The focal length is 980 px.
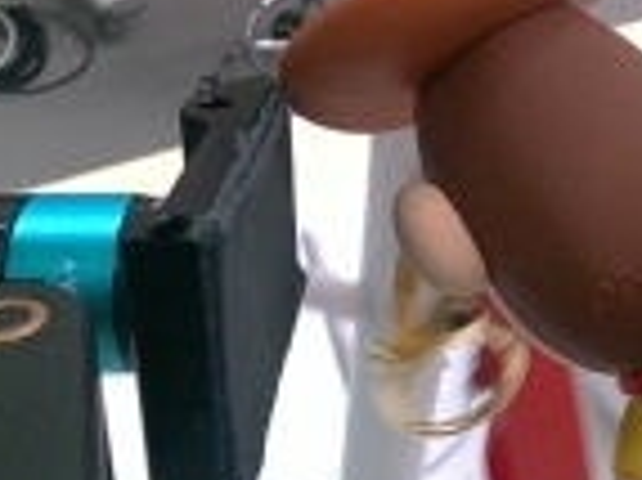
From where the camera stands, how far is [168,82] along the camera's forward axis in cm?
146.9

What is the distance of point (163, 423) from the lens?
8.4cm

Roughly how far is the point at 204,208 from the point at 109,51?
59.10 inches

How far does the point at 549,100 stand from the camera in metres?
0.094

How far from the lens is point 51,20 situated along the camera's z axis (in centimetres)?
156.4

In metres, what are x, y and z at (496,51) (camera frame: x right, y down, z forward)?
(0.018, -0.019, 0.097)

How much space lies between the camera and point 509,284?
0.313 feet

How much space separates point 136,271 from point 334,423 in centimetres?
25.8

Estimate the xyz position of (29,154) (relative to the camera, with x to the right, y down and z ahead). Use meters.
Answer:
(-0.387, -0.118, 1.336)

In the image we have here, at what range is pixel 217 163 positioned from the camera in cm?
9.0

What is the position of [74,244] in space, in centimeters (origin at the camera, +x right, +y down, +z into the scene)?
(-2.1, 0.0, 8.6)

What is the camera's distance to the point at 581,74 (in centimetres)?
9.5

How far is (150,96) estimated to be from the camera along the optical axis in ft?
4.735

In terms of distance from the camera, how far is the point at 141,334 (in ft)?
0.269
